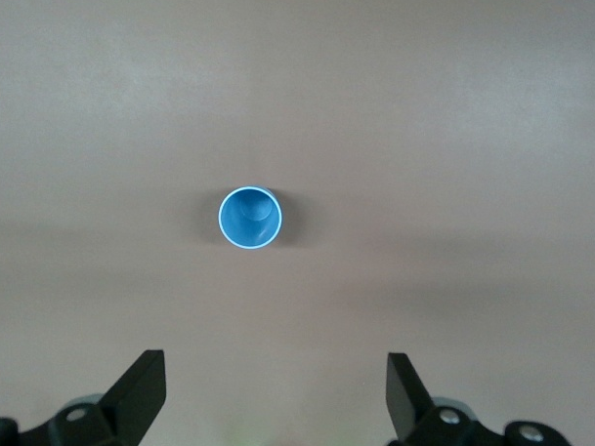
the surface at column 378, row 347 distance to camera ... 24.5in.
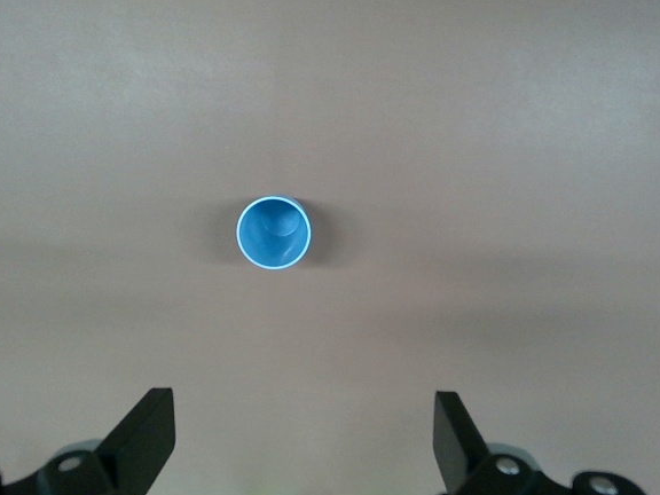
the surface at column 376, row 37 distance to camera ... 20.6in.
